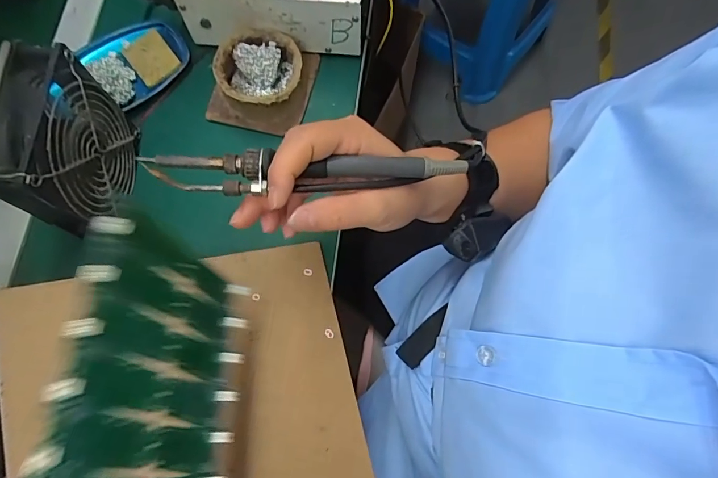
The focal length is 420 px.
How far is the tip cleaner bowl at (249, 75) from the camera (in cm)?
41.3
